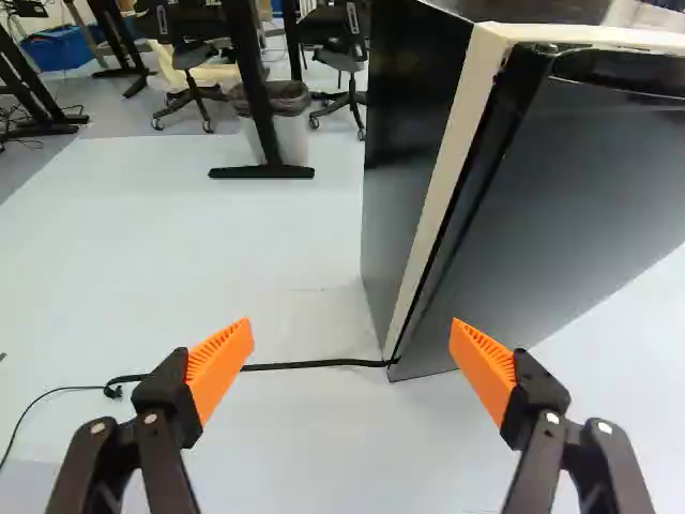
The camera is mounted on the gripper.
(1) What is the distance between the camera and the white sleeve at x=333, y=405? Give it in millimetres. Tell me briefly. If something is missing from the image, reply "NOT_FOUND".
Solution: NOT_FOUND
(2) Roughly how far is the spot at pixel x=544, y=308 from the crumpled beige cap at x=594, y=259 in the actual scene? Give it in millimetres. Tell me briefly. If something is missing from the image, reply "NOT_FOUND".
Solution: NOT_FOUND
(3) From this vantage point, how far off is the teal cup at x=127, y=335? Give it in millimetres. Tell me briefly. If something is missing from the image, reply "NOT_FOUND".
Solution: NOT_FOUND
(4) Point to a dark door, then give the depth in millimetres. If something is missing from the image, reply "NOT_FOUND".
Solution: x=567, y=194, 253 millimetres
